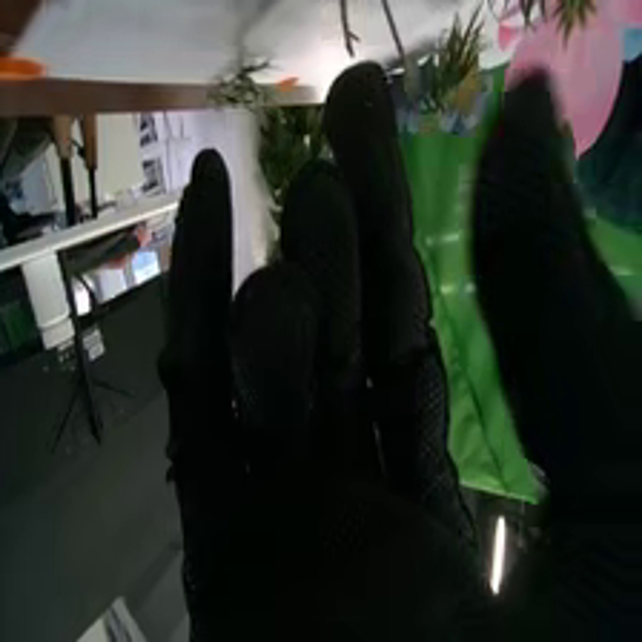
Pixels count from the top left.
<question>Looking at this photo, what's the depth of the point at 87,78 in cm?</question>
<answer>9.8 cm.</answer>
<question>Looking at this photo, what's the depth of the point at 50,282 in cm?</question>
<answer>53.4 cm.</answer>
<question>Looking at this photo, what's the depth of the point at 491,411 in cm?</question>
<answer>142.3 cm.</answer>
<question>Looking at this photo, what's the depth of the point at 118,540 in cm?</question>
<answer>68.1 cm.</answer>
